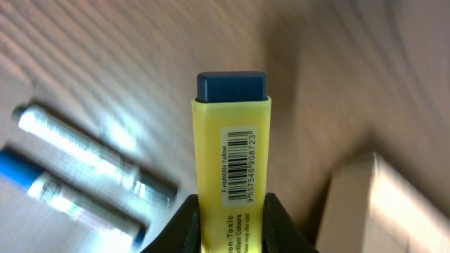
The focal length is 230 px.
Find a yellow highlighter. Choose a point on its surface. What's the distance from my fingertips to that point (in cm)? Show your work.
Where the fingertips would meet: at (224, 207), depth ≈ 9.5 cm
Yellow highlighter: at (232, 102), depth ≈ 6.9 cm
Forward = object depth − fingertip depth = 6.9 − 9.5 = -2.6 cm
Right of the fingertips ≈ 0.3 cm
Down from the fingertips ≈ -4.1 cm
Total distance = √(forward² + right² + down²) = √((-2.6)² + 0.3² + (-4.1)²) = 4.9 cm
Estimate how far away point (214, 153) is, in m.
0.07
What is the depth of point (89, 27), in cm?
16.7
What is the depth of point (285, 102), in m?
0.19
